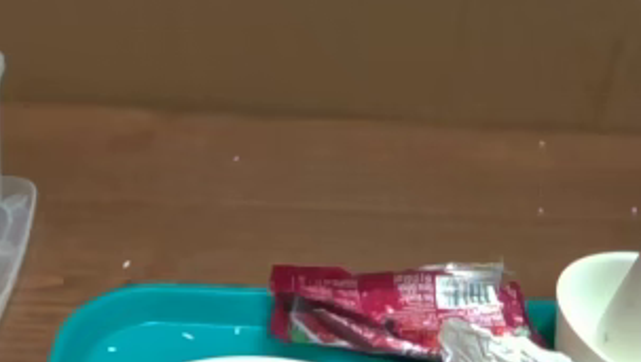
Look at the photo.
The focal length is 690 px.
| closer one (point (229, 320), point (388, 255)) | Point (229, 320) |
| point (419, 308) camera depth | 35.3 cm |
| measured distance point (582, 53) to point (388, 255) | 30.4 cm |
